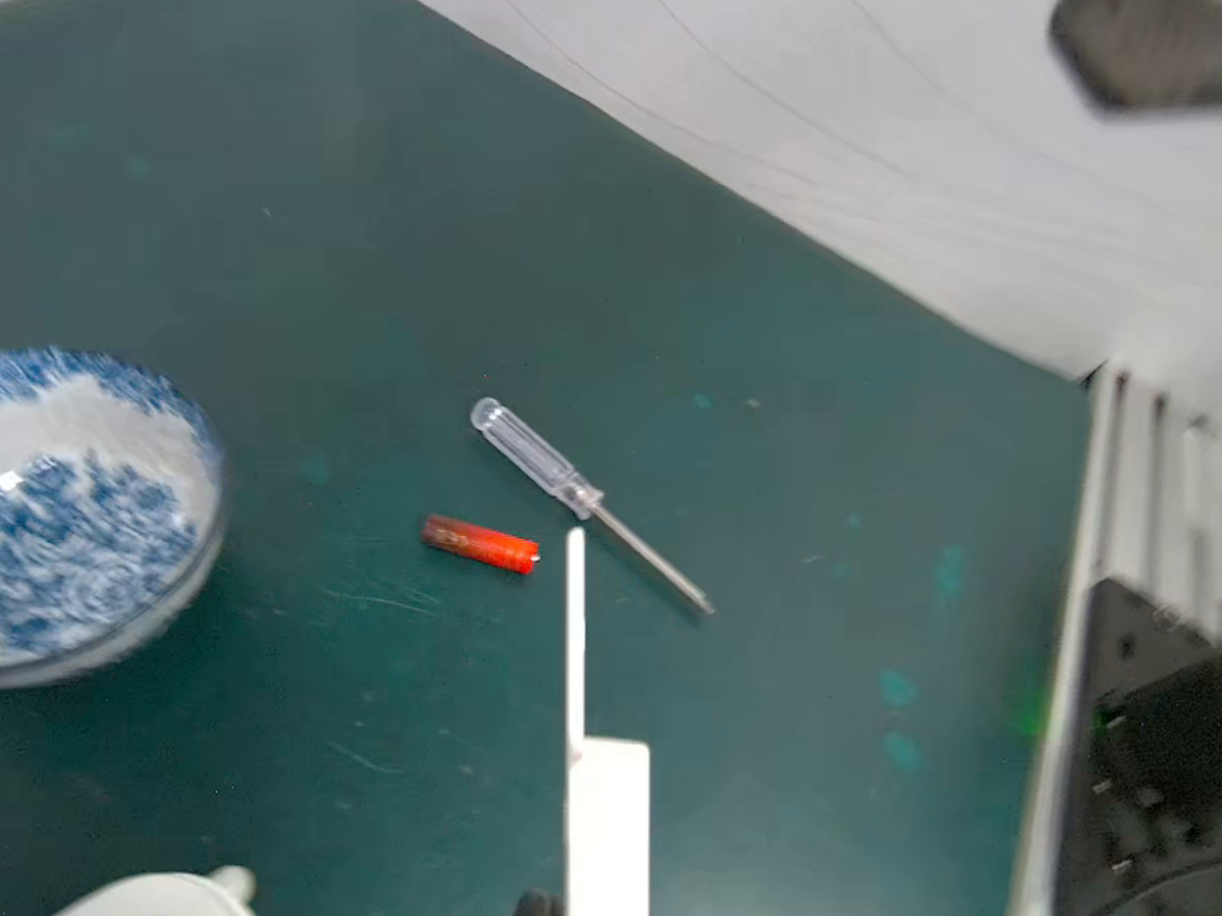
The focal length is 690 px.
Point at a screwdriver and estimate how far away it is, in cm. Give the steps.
Position in the image: (491, 417)
Edge pixels: (475, 404), (712, 613)
Size in the image = √((712 − 475)² + (613 − 404)²) = 316 px
Actual size ≈ 14.5 cm
Distance from the camera = focal length × actual size ÷ size in the image = 690 × 14.5 ÷ 316 = 31.7 cm
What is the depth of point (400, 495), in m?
0.303
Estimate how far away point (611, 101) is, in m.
0.544
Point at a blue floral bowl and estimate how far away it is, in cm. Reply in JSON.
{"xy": [2, 519], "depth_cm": 23.8}
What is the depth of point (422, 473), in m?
0.312
